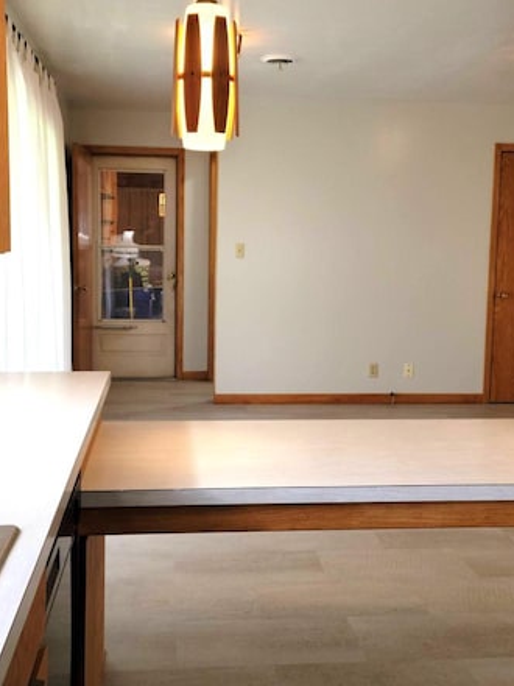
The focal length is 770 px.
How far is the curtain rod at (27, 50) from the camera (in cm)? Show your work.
Edge pixels: (5, 19), (54, 87)
Real span: about 44.0 cm
Span in the image = sqrt((54 - 5)^2 + (87 - 19)^2) = 84 px
Distance = focal length * real span / span in the image = 770 * 44.0 / 84 = 403.3 cm
